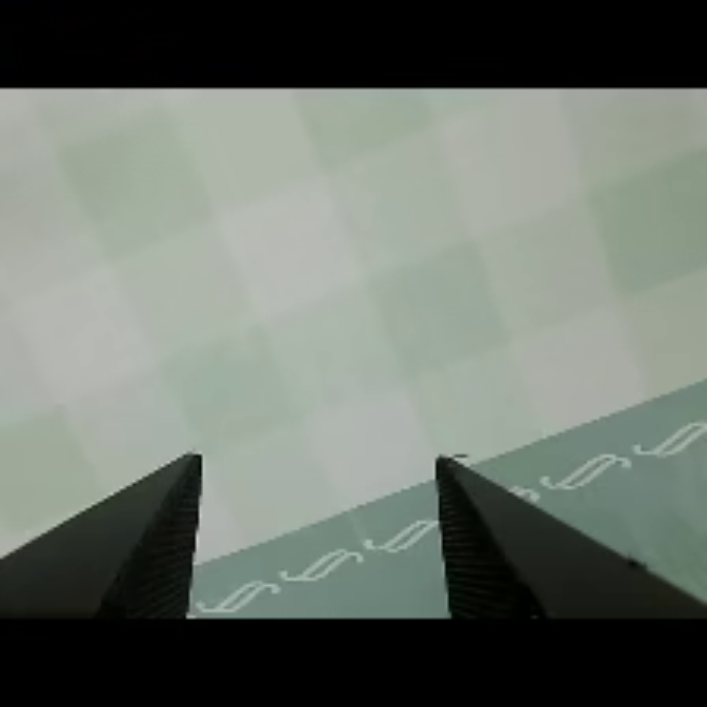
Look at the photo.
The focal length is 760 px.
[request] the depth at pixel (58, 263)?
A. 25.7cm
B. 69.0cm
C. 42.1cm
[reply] A.
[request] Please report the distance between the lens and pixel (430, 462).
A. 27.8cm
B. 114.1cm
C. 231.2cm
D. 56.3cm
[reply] A.
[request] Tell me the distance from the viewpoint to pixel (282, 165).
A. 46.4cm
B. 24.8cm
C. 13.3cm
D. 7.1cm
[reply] B.
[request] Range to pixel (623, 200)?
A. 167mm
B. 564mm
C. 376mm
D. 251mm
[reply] D.
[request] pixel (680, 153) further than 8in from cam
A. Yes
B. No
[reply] A.
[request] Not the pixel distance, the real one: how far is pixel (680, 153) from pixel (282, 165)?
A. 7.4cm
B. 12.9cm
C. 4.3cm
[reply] B.
